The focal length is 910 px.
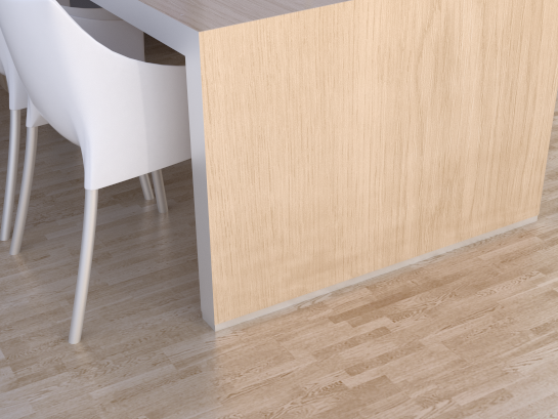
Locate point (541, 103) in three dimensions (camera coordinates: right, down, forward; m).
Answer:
(0.66, -0.27, 2.39)

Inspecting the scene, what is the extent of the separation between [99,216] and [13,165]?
0.31 meters

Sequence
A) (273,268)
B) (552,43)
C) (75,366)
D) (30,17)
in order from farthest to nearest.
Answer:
(552,43), (273,268), (75,366), (30,17)

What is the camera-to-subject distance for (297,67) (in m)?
1.94

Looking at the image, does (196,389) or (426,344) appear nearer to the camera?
(196,389)

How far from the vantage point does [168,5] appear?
196cm

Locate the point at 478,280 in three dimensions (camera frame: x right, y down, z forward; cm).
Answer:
(49, 18, 231)

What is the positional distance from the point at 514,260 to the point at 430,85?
539mm

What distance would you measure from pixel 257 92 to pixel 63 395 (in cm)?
77

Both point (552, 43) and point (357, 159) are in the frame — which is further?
point (552, 43)

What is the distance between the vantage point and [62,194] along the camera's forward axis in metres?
2.76

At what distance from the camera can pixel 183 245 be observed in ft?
8.13

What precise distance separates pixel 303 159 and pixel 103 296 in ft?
2.06

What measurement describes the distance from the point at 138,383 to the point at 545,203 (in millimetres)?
1336

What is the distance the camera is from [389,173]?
2.21 metres

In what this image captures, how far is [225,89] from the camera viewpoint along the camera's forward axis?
1869 millimetres

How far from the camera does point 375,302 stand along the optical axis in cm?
223

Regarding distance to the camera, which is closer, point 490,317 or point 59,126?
point 59,126

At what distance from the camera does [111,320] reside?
85.2 inches

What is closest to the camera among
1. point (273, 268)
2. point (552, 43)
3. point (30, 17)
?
point (30, 17)

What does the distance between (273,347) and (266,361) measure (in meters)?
0.05

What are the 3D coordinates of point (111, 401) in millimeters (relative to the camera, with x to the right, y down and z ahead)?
(-357, 408, 1897)

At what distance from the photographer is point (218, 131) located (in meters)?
1.90
